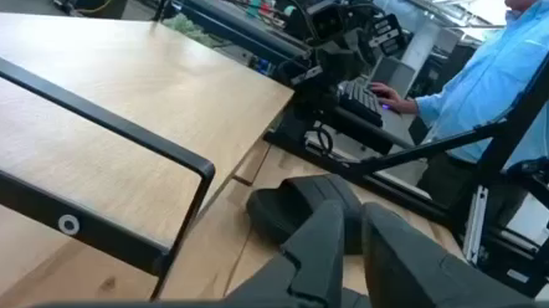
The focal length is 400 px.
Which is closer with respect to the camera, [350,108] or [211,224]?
[211,224]

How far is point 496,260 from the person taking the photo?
0.780 metres

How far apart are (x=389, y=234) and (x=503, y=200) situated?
2.512 feet

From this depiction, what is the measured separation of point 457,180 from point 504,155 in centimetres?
10.7

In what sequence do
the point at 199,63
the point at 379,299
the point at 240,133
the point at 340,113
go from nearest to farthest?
the point at 379,299 < the point at 240,133 < the point at 199,63 < the point at 340,113

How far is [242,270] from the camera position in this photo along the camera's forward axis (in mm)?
384

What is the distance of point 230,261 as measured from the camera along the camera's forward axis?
38.9cm

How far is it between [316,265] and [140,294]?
0.261 meters

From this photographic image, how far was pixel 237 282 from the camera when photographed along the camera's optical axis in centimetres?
36.6

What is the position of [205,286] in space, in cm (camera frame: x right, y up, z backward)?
(-5.7, -11.1, -34.6)

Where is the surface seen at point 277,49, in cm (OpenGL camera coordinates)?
(1.0, 25.9, -99.3)

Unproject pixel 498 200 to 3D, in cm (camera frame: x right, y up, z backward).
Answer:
(42.3, -8.8, -71.8)

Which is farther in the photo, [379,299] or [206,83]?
[206,83]

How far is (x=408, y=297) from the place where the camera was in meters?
0.065

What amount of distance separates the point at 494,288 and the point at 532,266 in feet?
2.967

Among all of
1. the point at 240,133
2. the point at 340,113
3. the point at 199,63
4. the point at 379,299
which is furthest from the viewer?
the point at 340,113

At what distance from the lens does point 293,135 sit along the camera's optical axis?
2.468 feet

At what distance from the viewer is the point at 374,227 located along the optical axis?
8.5 centimetres

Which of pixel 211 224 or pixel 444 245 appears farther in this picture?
pixel 444 245

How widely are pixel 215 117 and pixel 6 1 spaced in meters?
3.516

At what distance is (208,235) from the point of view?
41.4 cm

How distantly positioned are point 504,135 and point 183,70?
56.5cm

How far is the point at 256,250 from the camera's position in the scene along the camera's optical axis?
420mm
